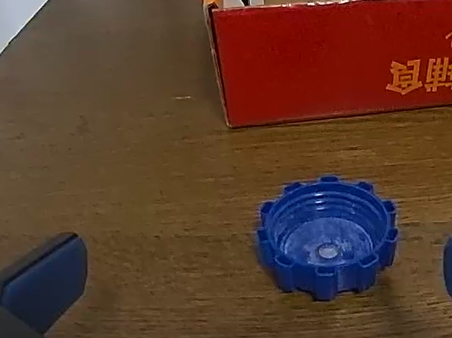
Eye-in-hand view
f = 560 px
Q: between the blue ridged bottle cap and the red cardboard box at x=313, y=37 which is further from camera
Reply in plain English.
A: Given the blue ridged bottle cap and the red cardboard box at x=313, y=37, the farther one from the lens is the red cardboard box.
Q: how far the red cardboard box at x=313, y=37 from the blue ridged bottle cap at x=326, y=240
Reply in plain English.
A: The blue ridged bottle cap at x=326, y=240 lies at a distance from the red cardboard box at x=313, y=37 of about 4.1 inches.
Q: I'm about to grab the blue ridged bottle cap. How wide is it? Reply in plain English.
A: The estimated width of the blue ridged bottle cap is 2.1 inches.
